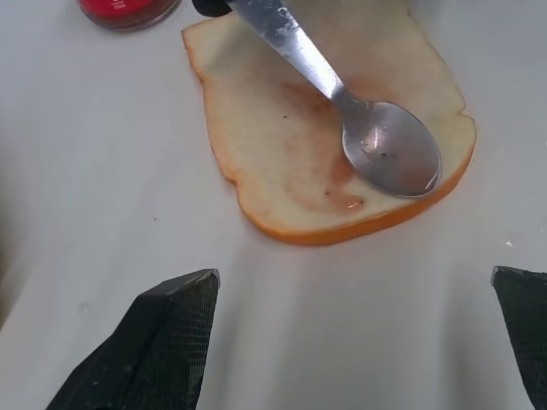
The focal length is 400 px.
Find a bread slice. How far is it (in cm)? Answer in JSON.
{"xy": [275, 131], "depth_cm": 16.1}
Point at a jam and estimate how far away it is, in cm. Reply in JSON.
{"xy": [122, 15], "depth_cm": 20.4}
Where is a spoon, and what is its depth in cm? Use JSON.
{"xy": [390, 147], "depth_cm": 14.7}
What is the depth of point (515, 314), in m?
0.093
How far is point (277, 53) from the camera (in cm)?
17.9
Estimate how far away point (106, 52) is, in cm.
21.1
